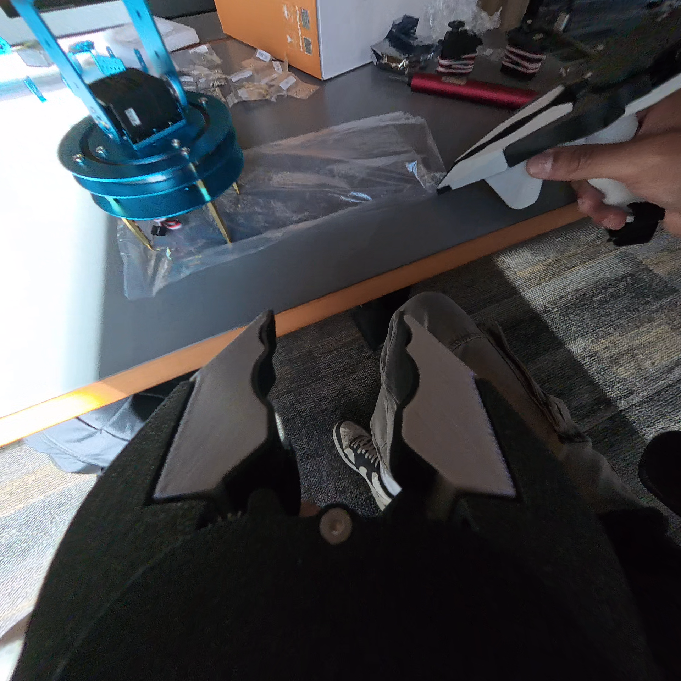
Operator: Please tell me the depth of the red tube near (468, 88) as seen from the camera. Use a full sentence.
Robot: The red tube near (468, 88) is at a depth of 34.8cm.
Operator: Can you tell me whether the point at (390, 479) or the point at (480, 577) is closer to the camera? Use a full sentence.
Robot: Weighing the point at (390, 479) against the point at (480, 577) for camera distance, the nearer is the point at (480, 577).
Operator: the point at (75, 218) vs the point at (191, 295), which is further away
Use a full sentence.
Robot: For the point at (75, 218) versus the point at (191, 295), the deeper object is the point at (75, 218).
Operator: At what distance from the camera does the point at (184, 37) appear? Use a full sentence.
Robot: Measured from the camera, the point at (184, 37) is 46.8cm away.
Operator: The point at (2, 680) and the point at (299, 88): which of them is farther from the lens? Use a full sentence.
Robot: Of the point at (2, 680) and the point at (299, 88), the more remote from the camera is the point at (2, 680).
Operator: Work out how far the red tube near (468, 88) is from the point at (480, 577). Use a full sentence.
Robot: From the red tube near (468, 88) to the point at (480, 577) it is 47.7cm.
